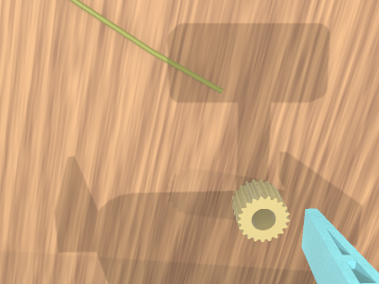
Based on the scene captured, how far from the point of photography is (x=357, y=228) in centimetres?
31.3

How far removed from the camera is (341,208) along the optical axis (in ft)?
1.005

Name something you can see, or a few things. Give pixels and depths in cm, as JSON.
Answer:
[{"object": "gear", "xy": [263, 218], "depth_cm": 29.4}]

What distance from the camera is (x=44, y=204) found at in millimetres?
291

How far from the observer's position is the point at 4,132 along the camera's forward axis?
272 mm

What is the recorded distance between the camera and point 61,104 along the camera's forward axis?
26.9 centimetres

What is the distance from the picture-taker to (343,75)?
27.4 centimetres

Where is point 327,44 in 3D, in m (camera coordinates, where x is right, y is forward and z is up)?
(0.077, 0.267, 0.054)

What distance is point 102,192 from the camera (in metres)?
0.291

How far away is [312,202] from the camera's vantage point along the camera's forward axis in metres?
0.303
